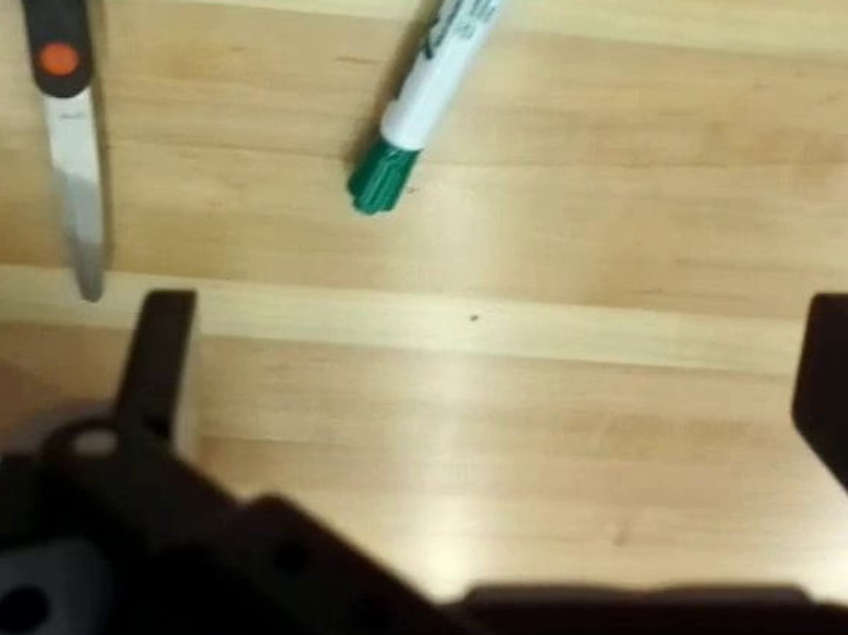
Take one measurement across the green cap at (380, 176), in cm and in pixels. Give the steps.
Physical span: about 2.5 cm
Edge pixels: (363, 213), (395, 147)
Span in the image = sqrt((395 - 363)^2 + (213 - 147)^2) = 73 px
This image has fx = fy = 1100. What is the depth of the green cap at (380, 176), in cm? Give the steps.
Distance from the camera = focal length * physical span / span in the image = 1100 * 2.5 / 73 = 37.7 cm
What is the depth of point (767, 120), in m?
0.360
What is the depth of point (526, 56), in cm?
34.6
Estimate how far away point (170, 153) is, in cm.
36.4
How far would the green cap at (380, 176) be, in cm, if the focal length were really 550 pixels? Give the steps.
Distance from the camera = focal length * physical span / span in the image = 550 * 2.5 / 73 = 18.8 cm
